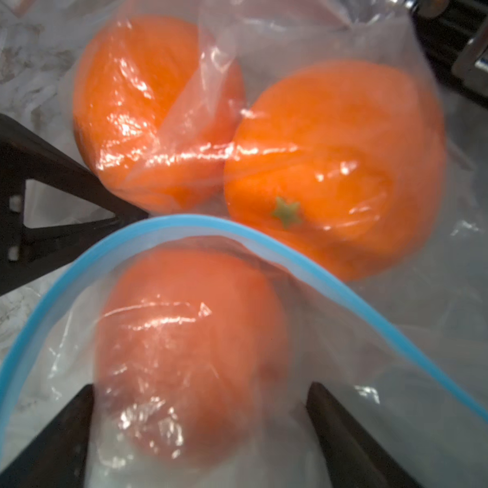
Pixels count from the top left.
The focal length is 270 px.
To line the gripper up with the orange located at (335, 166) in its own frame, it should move 4 centimetres to the right and 7 centimetres up.
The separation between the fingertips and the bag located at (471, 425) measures 10 centimetres.
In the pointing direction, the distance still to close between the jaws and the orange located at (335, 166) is 3 centimetres.
